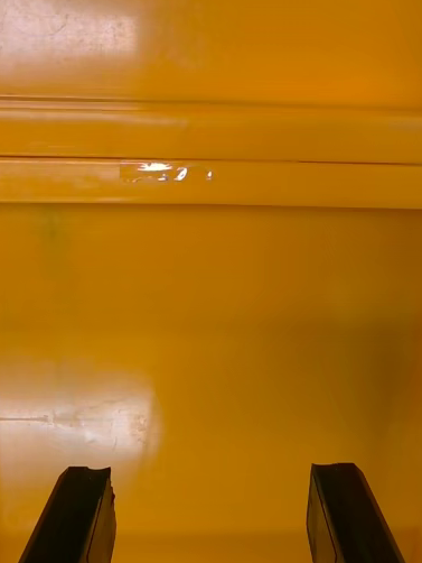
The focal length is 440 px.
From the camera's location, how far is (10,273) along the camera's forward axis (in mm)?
227

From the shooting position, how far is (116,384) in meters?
0.250

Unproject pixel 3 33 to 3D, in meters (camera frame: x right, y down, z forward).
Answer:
(-0.091, -0.109, 0.189)

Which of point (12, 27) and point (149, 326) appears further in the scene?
point (149, 326)

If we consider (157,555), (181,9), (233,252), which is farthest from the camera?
(157,555)

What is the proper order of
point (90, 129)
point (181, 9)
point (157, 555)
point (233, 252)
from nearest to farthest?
1. point (90, 129)
2. point (181, 9)
3. point (233, 252)
4. point (157, 555)

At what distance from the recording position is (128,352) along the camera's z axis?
24.3 centimetres

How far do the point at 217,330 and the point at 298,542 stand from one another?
0.168 metres

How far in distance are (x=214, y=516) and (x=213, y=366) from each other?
0.365 ft

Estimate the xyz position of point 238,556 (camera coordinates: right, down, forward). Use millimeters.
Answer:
(19, 186, 298)

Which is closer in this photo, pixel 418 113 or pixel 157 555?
pixel 418 113

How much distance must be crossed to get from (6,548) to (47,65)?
0.972ft

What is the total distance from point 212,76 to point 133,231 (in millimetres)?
82

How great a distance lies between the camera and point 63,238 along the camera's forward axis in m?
0.221

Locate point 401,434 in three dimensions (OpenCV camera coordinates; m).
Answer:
(0.116, 0.093, 0.267)

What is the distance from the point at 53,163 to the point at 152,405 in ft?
0.515

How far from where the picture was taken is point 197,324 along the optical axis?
238 millimetres

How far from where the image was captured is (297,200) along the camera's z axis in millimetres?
152

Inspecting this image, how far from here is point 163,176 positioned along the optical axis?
0.487 feet

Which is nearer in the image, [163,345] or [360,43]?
[360,43]

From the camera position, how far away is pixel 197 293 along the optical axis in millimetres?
232

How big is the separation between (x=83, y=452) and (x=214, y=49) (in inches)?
9.13

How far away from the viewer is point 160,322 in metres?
0.238
